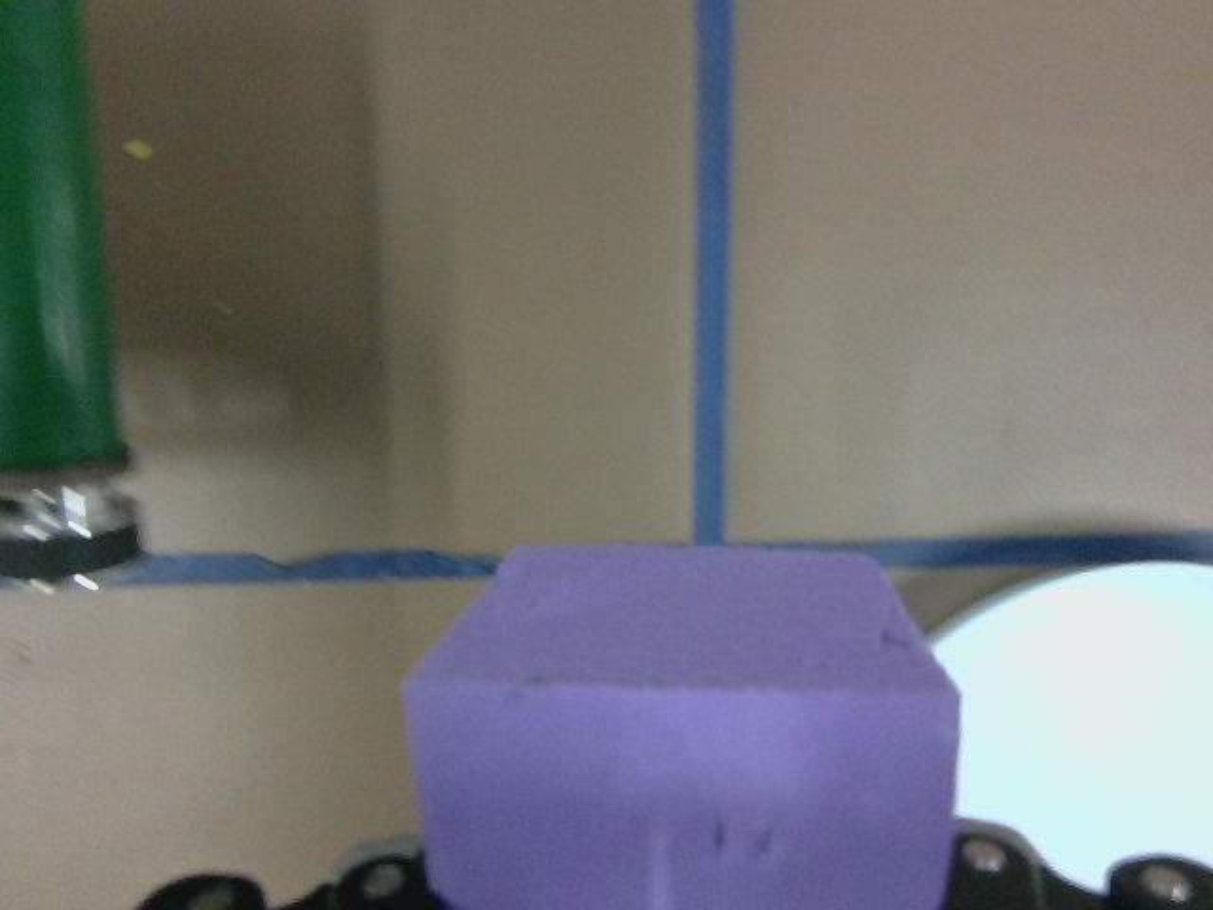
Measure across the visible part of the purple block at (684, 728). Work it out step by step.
Actual size ≈ 6.3 cm
Edge pixels: (408, 728), (958, 728)
Apparent size = 958 - 408 = 550 px
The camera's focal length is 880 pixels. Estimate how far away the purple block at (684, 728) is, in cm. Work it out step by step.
Depth = focal length * actual size / apparent size = 880 * 6.3 / 550 = 10.1 cm
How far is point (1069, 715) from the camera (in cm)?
25.7
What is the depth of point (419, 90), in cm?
22.2
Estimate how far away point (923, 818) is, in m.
0.10
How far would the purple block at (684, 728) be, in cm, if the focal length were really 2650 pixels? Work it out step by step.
Depth = focal length * actual size / apparent size = 2650 * 6.3 / 550 = 30.4 cm
